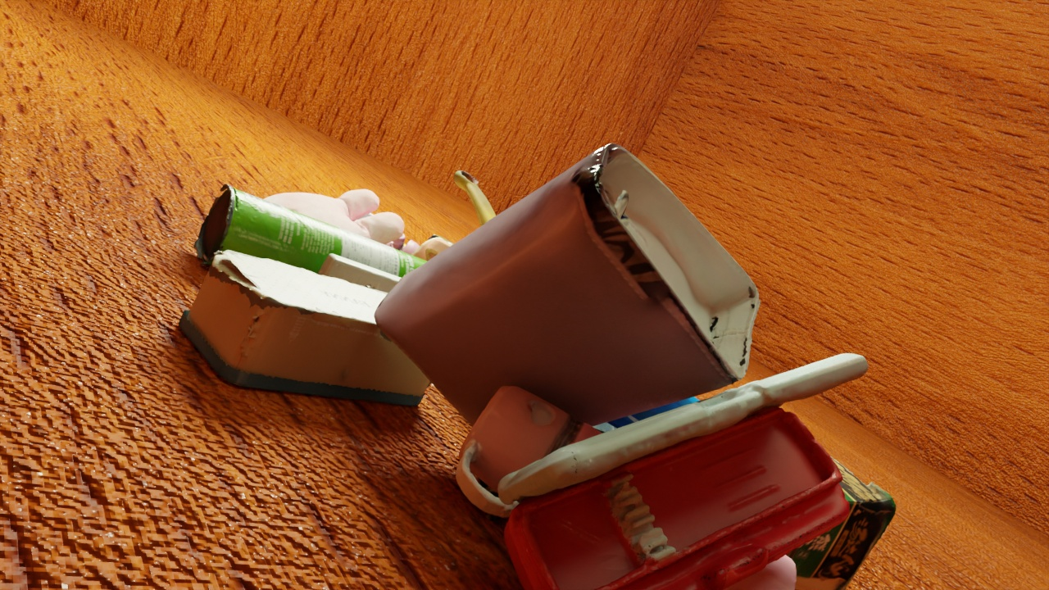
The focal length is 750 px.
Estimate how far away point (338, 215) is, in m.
0.759
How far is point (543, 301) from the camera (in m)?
0.422
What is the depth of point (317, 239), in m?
0.653
